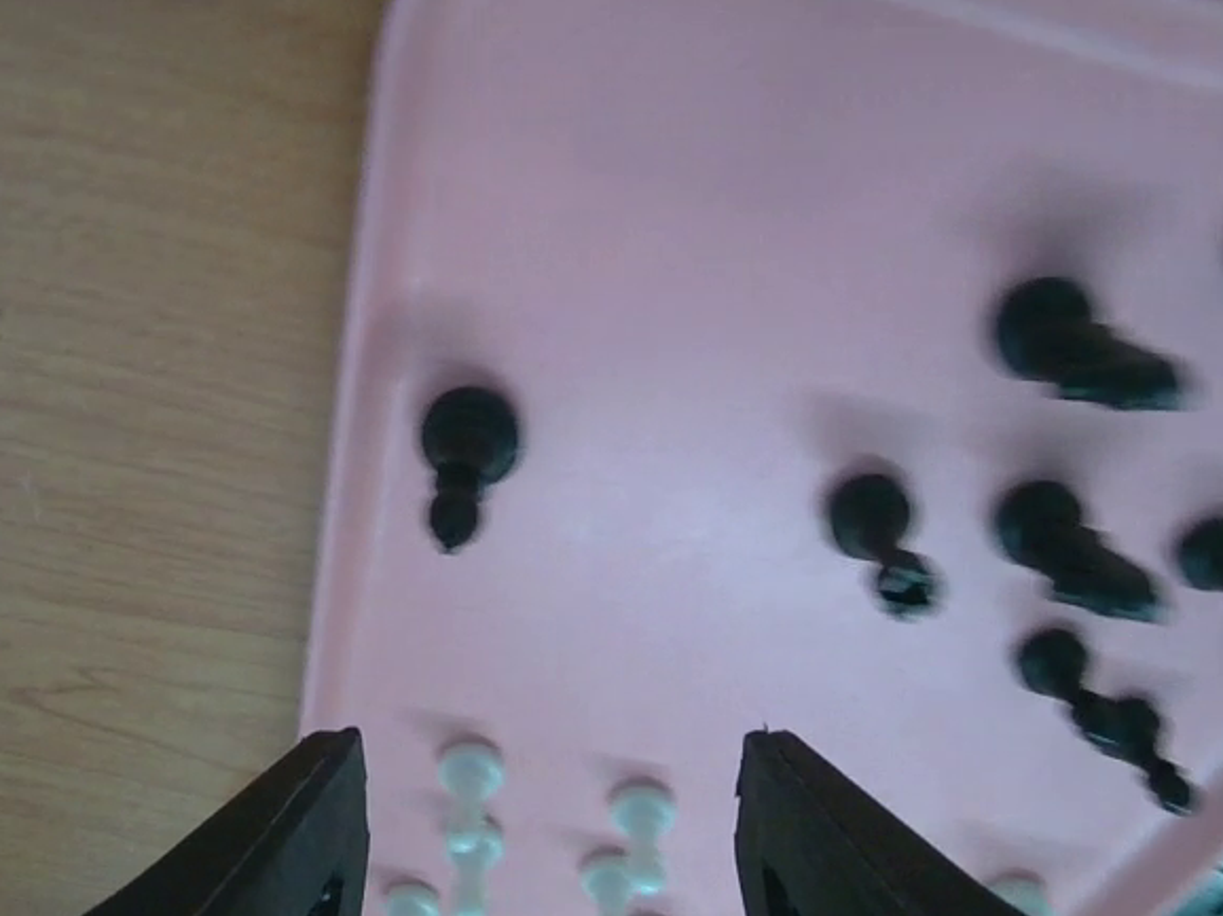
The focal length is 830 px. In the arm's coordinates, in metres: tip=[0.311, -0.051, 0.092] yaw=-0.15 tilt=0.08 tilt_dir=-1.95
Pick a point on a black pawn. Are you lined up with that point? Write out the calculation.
Black pawn: pixel (468, 432)
Where the gripper would land: (562, 470)
Gap right in the image ≈ -0.017 m
Gap up in the image ≈ 0.012 m
Image right, in the arm's axes = (cos(yaw), sin(yaw)) = (cos(-0.15), sin(-0.15)) = (0.989, -0.149)
Image up, in the arm's axes = (-sin(yaw), cos(yaw)) = (0.149, 0.989)
Move = gap right × image right + gap up × image up = -0.017 × (0.989, -0.149) + 0.012 × (0.149, 0.989) = (-0.015, 0.014) m
New position = tip + move = (0.311, -0.051) + (-0.015, 0.014) = (0.296, -0.037) m
Length of the move = √((-0.015)² + 0.014²) = 0.021 m
Lined up (within 0.02 m)? 0.021 ≥ 0.02, so no
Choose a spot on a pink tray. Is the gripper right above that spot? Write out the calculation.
Pink tray: pixel (718, 214)
Where the gripper would land: (562, 470)
Gap right in the image ≈ 0.025 m
Gap up in the image ≈ 0.048 m
Image right, in the arm's axes = (cos(yaw), sin(yaw)) = (cos(-0.15), sin(-0.15)) = (0.989, -0.149)
Image up, in the arm's axes = (-sin(yaw), cos(yaw)) = (0.149, 0.989)
Move = gap right × image right + gap up × image up = 0.025 × (0.989, -0.149) + 0.048 × (0.149, 0.989) = (0.032, 0.044) m
New position = tip + move = (0.311, -0.051) + (0.032, 0.044) = (0.343, -0.007) m
Length of the move = √(0.032² + 0.044²) = 0.054 m
Lined up (within 0.02 m)? 0.054 ≥ 0.02, so no
